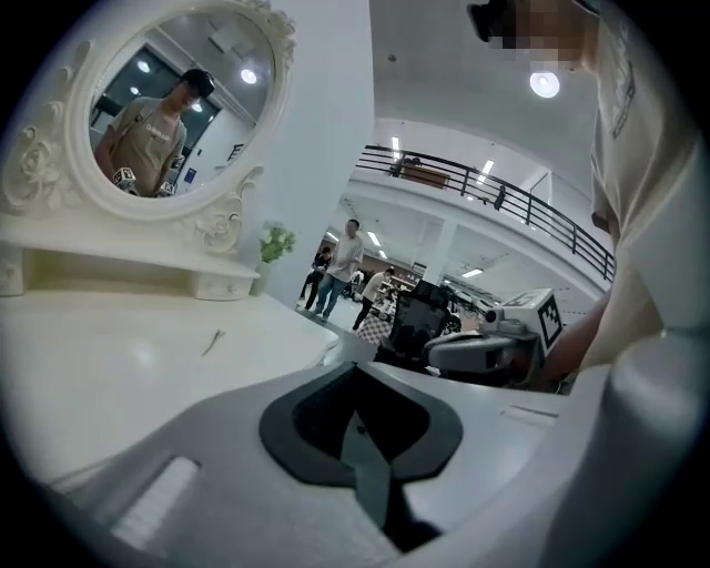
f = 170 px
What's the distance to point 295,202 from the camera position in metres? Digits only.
0.66
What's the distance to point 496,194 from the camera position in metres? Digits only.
2.28
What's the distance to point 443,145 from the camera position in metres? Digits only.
3.18
